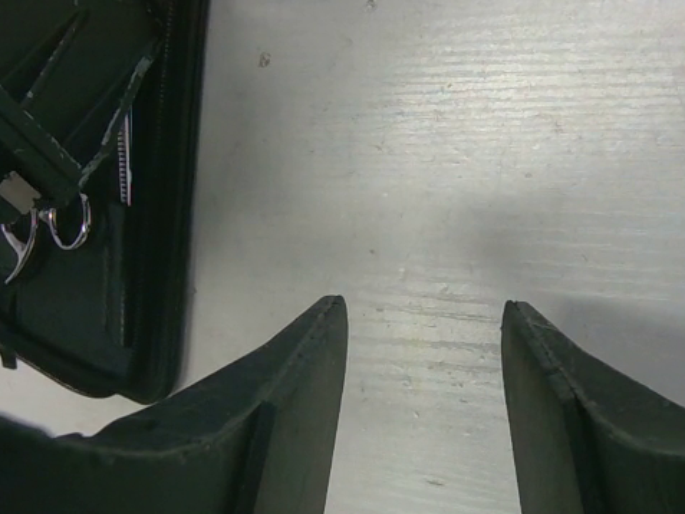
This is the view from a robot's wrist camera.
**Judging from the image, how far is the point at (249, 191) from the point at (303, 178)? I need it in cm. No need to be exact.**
~2 cm

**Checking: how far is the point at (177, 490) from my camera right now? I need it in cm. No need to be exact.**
Maybe 5 cm.

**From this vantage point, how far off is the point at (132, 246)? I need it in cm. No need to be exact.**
Approximately 24 cm.

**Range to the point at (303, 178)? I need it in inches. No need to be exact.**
It's roughly 8 in from the lens.

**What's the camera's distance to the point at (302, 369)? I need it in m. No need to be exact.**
0.10 m, roughly.

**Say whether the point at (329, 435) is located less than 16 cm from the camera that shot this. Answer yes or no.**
yes

